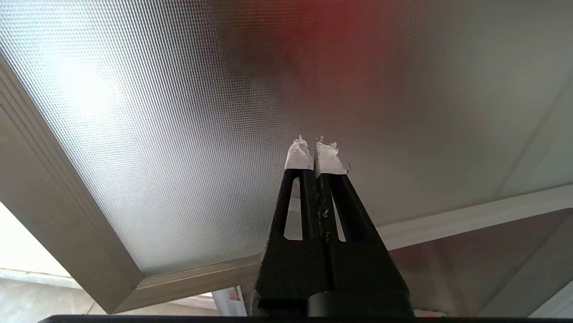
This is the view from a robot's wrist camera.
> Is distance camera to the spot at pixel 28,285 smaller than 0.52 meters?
No
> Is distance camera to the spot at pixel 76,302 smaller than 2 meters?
Yes
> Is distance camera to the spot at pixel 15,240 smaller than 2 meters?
Yes
